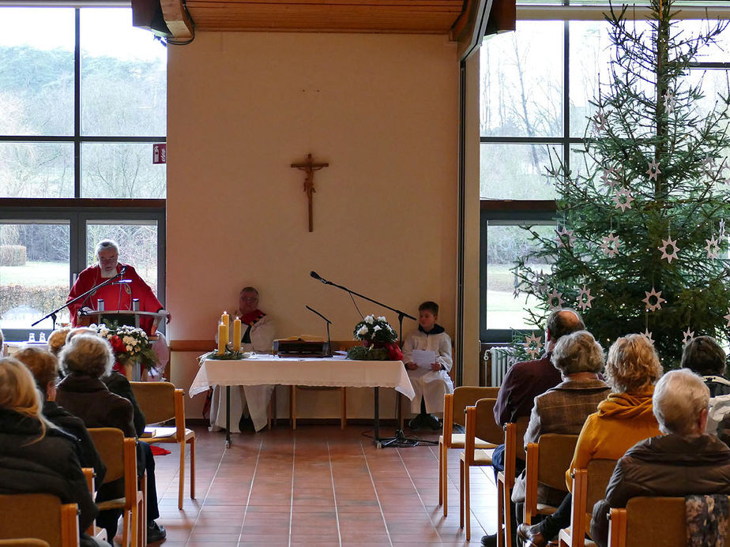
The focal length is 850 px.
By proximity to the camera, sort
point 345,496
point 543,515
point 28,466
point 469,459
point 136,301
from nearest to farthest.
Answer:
point 28,466 < point 543,515 < point 469,459 < point 345,496 < point 136,301

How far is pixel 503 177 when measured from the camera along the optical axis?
30.6 ft

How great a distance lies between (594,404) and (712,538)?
3.87 feet

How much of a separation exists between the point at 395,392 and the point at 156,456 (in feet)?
8.81

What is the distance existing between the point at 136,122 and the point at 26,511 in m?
7.03

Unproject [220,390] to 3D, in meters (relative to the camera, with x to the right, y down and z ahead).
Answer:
(-1.40, 1.13, 8.21)

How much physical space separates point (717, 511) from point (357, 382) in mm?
4998

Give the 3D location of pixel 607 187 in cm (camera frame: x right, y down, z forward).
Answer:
(203, -72, 710)

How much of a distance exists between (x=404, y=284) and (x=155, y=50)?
3.69 metres

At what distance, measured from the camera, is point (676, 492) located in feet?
8.38

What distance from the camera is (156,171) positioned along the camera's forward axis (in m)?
9.10

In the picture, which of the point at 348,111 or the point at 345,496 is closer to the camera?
the point at 345,496

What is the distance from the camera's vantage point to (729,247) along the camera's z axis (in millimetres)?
6301

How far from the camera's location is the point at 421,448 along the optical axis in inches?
291

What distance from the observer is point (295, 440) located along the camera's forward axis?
25.4ft

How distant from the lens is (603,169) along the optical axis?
6398 millimetres

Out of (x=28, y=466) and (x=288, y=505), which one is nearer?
(x=28, y=466)

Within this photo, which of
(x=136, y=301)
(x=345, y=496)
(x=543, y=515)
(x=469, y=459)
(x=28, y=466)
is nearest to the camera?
(x=28, y=466)

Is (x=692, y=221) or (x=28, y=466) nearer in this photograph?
(x=28, y=466)

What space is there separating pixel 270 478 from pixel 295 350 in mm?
1737

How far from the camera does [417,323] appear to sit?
8766mm

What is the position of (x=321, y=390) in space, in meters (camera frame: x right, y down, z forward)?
(-0.44, 1.18, 8.60)

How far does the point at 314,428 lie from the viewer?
8367 mm
